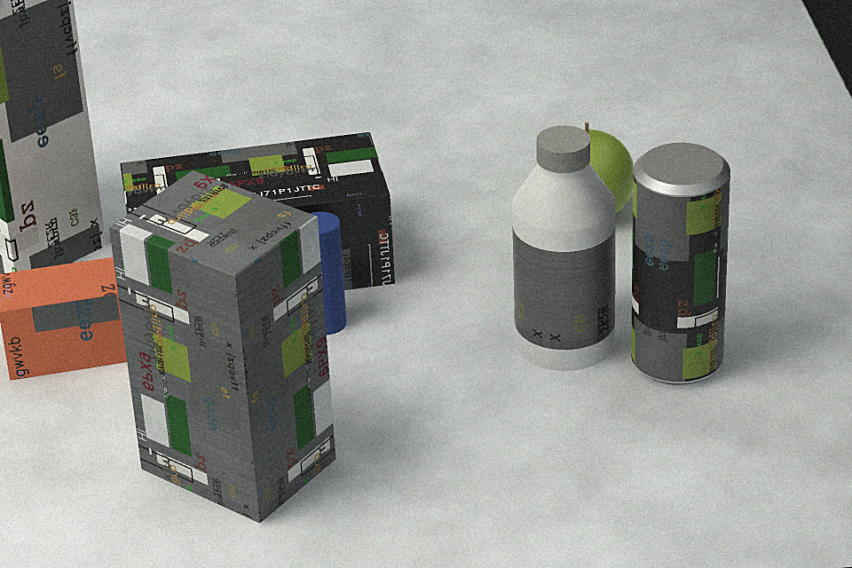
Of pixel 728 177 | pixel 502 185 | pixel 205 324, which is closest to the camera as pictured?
pixel 205 324

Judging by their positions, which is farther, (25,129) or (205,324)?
(25,129)

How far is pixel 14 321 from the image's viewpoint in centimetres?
137.9

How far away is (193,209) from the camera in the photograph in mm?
1247

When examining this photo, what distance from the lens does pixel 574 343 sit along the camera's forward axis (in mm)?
1377

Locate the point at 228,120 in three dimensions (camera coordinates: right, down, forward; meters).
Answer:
(-0.135, -0.112, 1.642)

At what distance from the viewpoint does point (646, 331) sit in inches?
53.44

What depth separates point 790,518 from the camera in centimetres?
127.1

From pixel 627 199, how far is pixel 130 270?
0.384m

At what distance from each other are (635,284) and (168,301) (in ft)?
0.903

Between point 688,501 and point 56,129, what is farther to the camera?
point 56,129

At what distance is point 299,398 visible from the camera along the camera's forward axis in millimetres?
1278

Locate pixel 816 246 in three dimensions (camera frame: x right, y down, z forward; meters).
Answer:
(0.242, -0.023, 1.486)

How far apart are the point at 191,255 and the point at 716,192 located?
0.293 metres

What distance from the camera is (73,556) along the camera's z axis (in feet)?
4.163

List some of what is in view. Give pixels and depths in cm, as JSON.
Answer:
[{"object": "box", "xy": [225, 343], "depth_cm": 122.5}]

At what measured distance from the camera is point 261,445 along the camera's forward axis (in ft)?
4.139

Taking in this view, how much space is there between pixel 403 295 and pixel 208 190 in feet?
0.747
